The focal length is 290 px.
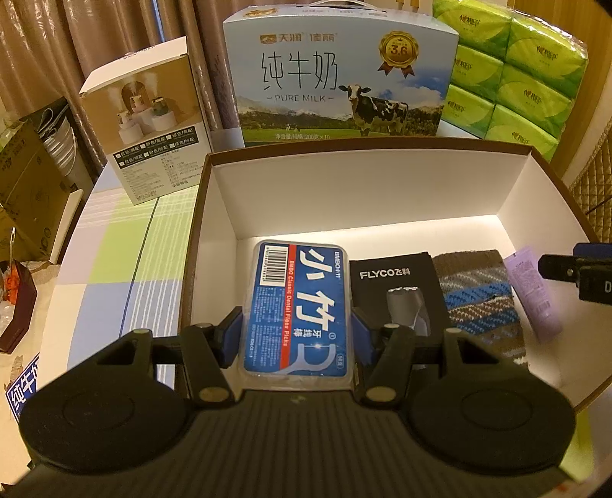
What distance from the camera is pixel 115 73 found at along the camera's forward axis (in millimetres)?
222

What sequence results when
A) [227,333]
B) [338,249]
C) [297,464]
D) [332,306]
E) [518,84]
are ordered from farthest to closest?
[518,84], [338,249], [332,306], [227,333], [297,464]

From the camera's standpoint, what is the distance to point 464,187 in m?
0.269

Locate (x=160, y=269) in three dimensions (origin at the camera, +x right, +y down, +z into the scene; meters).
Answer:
(-0.154, 0.028, 0.293)

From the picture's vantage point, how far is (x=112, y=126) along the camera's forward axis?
25.4 cm

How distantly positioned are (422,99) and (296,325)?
1.034ft

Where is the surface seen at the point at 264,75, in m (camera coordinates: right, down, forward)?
(-0.040, -0.202, 0.299)

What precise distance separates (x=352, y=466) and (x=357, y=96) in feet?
1.166

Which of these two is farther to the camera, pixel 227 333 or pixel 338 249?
pixel 338 249

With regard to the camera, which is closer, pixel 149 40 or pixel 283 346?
pixel 283 346

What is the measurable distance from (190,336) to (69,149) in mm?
1329

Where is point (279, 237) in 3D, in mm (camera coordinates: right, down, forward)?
(-21, -7, 307)

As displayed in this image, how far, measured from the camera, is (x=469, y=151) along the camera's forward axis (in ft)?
0.755

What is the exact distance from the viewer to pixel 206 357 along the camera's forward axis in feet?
0.253

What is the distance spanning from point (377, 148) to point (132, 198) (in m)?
0.316

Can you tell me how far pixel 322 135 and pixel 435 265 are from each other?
22.4 centimetres

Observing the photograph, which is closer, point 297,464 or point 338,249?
point 297,464

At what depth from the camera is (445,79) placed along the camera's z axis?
0.269 m

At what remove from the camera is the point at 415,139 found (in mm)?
223

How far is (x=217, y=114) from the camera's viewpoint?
1.241 m

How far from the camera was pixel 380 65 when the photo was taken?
273 millimetres

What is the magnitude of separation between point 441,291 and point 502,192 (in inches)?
6.92

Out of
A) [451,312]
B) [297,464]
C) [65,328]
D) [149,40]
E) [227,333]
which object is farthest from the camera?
[149,40]
